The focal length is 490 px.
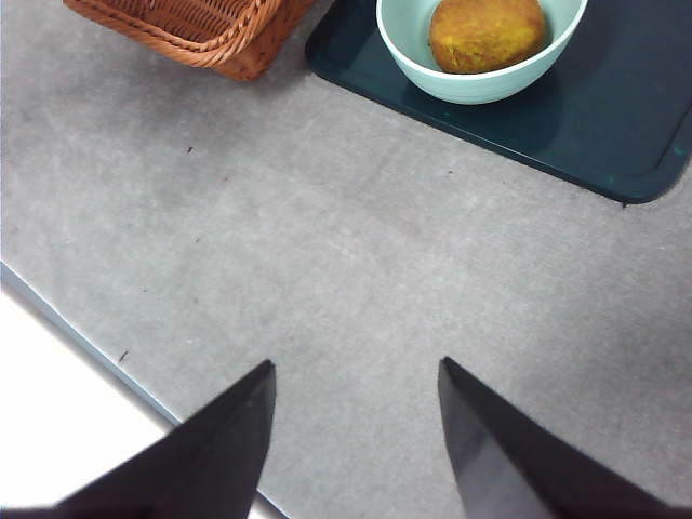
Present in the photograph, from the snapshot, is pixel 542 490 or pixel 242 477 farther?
pixel 242 477

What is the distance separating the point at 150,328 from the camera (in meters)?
0.330

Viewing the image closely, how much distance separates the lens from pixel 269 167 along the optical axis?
0.351m

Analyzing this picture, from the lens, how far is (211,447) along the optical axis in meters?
0.082

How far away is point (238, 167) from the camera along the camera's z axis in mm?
358

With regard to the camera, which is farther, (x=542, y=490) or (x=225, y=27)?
(x=225, y=27)

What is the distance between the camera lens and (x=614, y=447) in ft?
0.815

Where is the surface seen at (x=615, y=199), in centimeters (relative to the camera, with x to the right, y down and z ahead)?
(15.3, -3.4, 28.7)

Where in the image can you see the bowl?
(433,67)

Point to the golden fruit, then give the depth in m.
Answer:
[487,32], 0.289 m

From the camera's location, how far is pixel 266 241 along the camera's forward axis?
332 millimetres

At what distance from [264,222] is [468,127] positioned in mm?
151

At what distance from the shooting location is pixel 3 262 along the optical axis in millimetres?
379

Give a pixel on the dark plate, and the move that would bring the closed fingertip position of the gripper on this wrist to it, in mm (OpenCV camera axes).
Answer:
(606, 120), offset (153, -114, 178)

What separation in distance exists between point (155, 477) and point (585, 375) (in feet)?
0.803

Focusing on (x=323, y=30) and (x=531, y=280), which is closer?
(x=531, y=280)

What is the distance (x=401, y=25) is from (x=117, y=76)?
252 mm

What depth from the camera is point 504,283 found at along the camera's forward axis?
0.287m

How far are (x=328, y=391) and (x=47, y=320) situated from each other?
220mm

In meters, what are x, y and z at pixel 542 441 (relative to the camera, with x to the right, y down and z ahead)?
(0.031, 0.031, 0.082)
